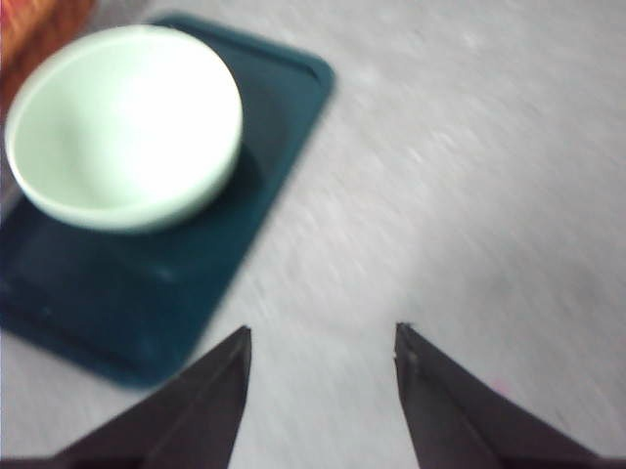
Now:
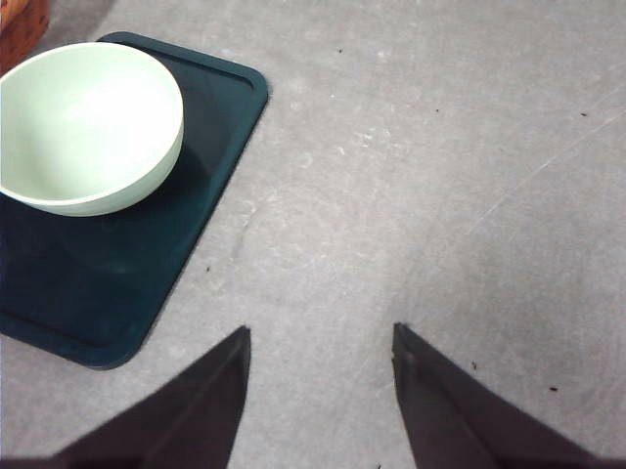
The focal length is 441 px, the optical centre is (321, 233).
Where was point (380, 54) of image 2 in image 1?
[467, 38]
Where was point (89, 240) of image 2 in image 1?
[134, 247]
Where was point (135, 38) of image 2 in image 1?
[189, 18]
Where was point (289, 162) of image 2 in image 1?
[353, 166]
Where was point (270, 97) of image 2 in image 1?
[337, 90]
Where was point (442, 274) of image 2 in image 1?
[531, 310]
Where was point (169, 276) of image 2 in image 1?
[216, 293]
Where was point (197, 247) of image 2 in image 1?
[247, 261]
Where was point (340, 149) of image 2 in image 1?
[413, 151]
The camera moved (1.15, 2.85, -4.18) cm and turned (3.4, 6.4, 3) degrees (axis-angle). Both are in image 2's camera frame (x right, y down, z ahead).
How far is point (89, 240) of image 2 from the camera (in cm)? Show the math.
Same point in image 1: (134, 247)
Lens distortion: small
Without the rotation = (134, 247) rotated by (-3.4, -6.4, -3) degrees = (74, 287)
Parallax in y = 287 - 240 = 47 px
Pixels from centre = 287 - 233 = 54 px
Depth = (focal length * move down - pixels from centre * move ahead) / parallax = (441 * 2.85 - 54 * (-4.18)) / 47 = (1256.85 - (-225.72)) / 47 = 1482.57 / 47 = 31.5 cm
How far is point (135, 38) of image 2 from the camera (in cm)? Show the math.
Same point in image 1: (189, 18)
Lens distortion: small
Without the rotation = (189, 18) rotated by (-3.4, -6.4, -3) degrees = (127, 50)
Parallax in y = 50 - 38 = 12 px
Pixels from centre = 50 - 233 = -183 px
Depth = (focal length * move down - pixels from centre * move ahead) / parallax = (441 * 2.85 - (-183) * (-4.18)) / 12 = (1256.85 - 764.94) / 12 = 491.91 / 12 = 41.0 cm
